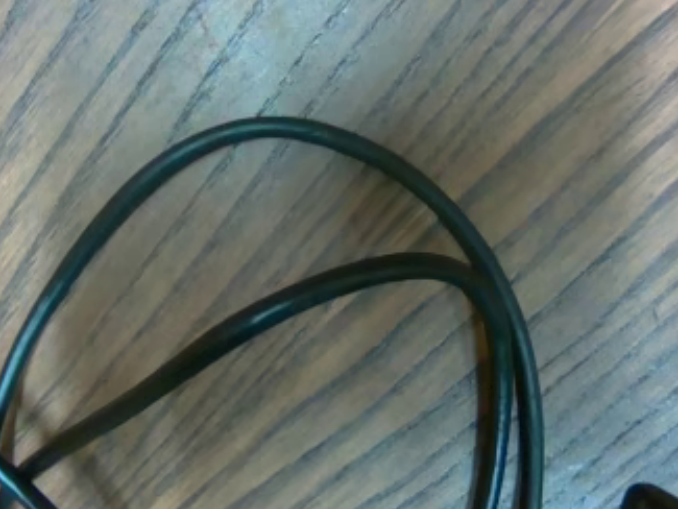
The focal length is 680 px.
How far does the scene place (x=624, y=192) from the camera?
0.449ft

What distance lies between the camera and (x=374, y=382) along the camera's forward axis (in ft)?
0.482

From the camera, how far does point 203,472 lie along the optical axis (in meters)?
0.153

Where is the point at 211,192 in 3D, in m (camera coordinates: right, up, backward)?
(-0.027, 0.013, -0.139)

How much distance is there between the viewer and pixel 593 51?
132 mm

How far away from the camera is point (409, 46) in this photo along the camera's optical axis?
13.2 centimetres

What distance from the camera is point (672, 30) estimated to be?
13.0 centimetres

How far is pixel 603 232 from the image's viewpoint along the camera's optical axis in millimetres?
139

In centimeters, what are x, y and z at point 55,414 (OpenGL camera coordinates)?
(-6.5, -3.7, -15.1)

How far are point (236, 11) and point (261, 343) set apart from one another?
0.068 meters

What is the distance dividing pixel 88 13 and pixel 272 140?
0.044 m

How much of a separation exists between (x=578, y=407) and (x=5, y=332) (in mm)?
127

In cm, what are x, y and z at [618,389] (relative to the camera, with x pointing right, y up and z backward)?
(5.8, -2.8, -14.5)

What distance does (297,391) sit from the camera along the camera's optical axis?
0.148 m

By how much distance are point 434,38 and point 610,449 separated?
0.307 ft

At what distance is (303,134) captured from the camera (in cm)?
13.5

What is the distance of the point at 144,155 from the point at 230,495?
79mm

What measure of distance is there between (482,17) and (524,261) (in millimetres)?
48
